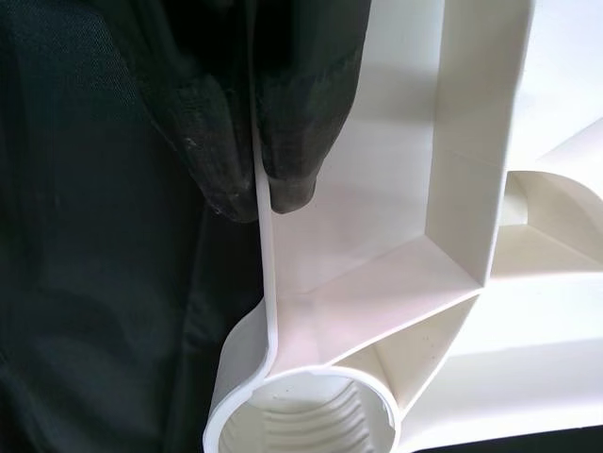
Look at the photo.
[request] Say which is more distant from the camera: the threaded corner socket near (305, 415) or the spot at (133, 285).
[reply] The threaded corner socket near (305, 415).
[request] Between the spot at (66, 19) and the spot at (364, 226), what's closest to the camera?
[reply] The spot at (66, 19).
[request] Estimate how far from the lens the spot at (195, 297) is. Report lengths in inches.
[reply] 5 inches.
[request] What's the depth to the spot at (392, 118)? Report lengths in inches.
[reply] 5 inches.
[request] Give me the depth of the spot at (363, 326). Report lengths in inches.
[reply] 5 inches.
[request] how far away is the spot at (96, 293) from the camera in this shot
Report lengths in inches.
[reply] 5 inches.
